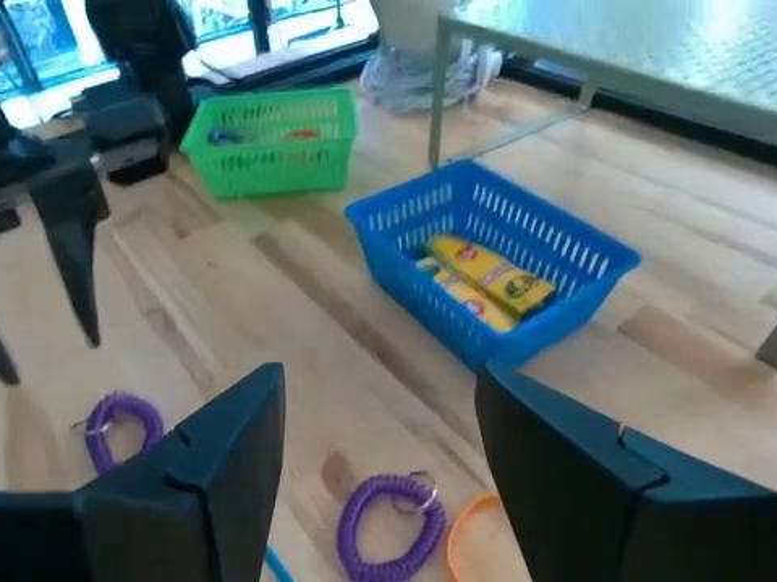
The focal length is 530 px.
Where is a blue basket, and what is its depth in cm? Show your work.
Pixel: (457, 201)
Edge pixels: (418, 318), (530, 194)
Apparent size = √((530 − 418)² + (318 − 194)²) = 167 px
True size ≈ 11.6 cm
Depth = focal length × true size ÷ apparent size = 530 × 11.6 ÷ 167 = 36.8 cm
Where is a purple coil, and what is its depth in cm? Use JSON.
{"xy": [392, 485], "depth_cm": 25.9}
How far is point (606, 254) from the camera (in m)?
0.315
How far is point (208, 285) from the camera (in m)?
0.398
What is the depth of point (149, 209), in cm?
48.6
